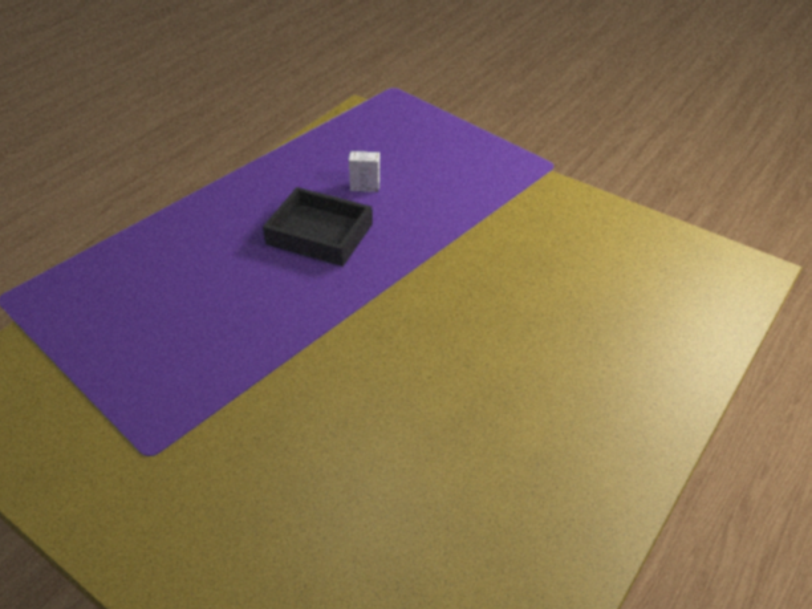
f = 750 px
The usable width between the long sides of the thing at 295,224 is 7.8 cm.
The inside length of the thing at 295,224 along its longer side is 9.7 cm.
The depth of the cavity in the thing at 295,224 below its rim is 2.3 cm.
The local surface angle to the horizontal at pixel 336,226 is 0°.
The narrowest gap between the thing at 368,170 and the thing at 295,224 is 5.4 cm.
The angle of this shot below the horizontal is 45°.
